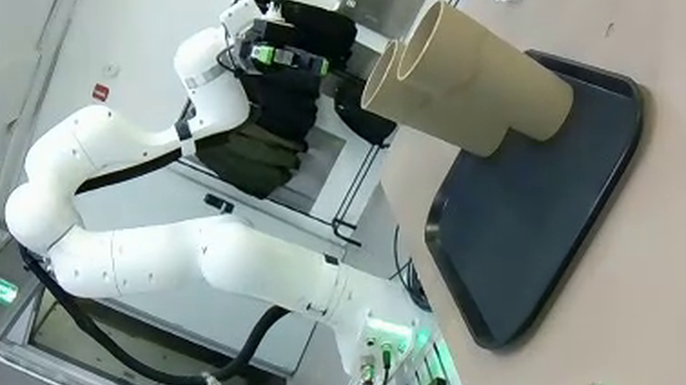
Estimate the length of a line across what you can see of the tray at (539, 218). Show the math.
Real span ~ 26.5 cm
Edge pixels: (459, 308), (598, 69)
Span in pixels = sqrt((598 - 459)**2 + (308 - 69)**2) = 276 px
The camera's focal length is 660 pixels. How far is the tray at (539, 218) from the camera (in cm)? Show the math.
Depth = focal length * real span / span in pixels = 660 * 26.5 / 276 = 63.4 cm
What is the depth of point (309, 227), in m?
4.648
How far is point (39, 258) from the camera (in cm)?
100.9
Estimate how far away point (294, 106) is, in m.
4.136
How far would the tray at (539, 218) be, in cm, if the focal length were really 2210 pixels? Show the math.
Depth = focal length * real span / span in pixels = 2210 * 26.5 / 276 = 212.2 cm
